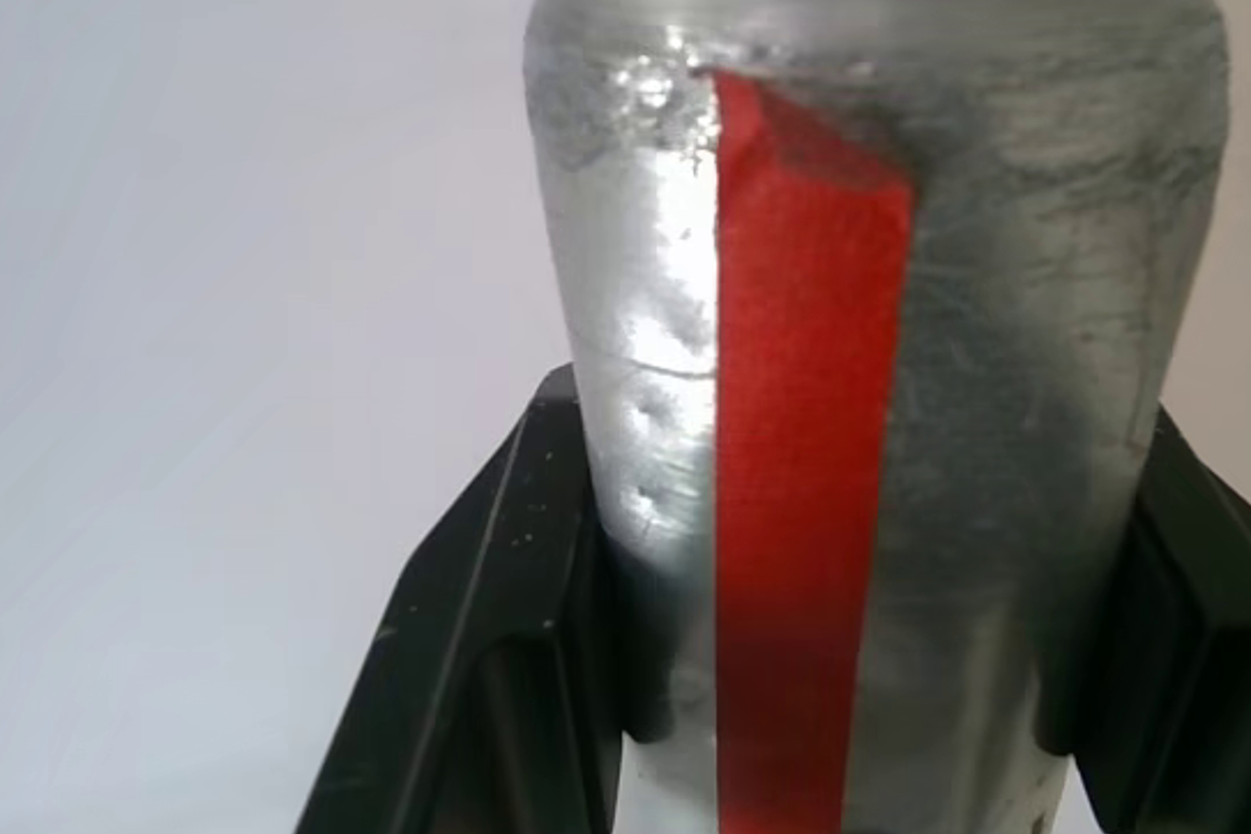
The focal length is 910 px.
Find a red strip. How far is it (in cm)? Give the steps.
Location: (814, 210)
Edges: (716, 468), (877, 468)
Apparent size = 877 - 716 = 161 px
Real size ≈ 1.0 cm
Depth = focal length * real size / apparent size = 910 * 1.0 / 161 = 5.7 cm
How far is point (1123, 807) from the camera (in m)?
0.070
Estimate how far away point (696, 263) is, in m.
0.056
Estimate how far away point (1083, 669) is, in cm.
7.2
